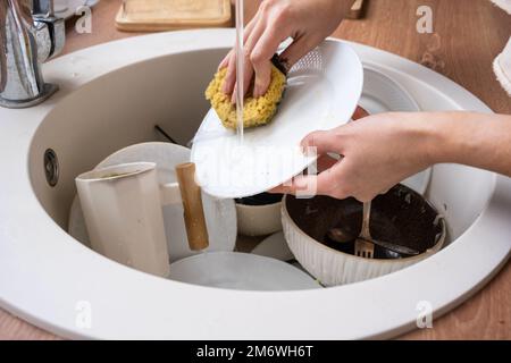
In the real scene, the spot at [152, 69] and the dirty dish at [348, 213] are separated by 35.3 cm, point to point.
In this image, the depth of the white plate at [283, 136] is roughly 111.0 cm.
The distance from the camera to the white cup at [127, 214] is 105.1 cm.
